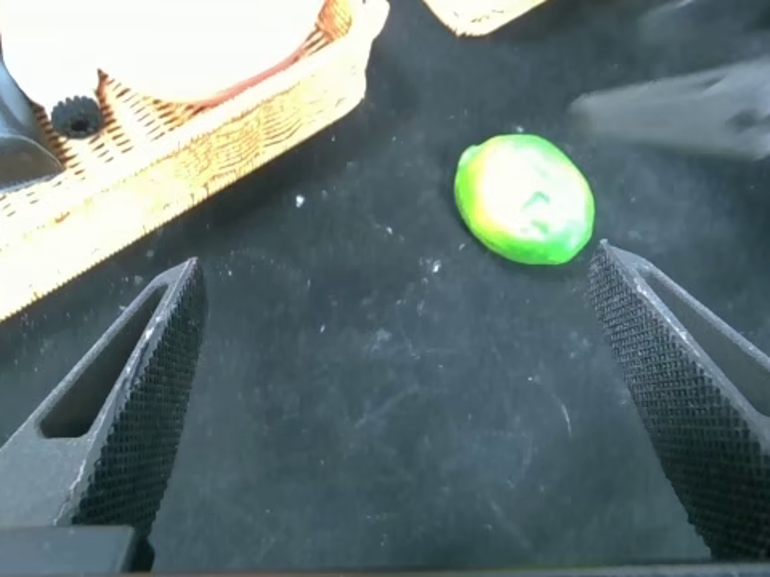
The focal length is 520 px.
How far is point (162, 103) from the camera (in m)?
0.31
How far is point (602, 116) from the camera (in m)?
0.22
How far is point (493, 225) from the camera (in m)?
0.28
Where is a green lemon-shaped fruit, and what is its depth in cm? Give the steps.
Pixel: (523, 199)
Edge pixels: (456, 199), (592, 199)
Apparent span = 592 - 456 = 136 px
Actual span: about 7.3 cm
Depth = focal length * actual span / apparent span = 520 * 7.3 / 136 = 27.9 cm
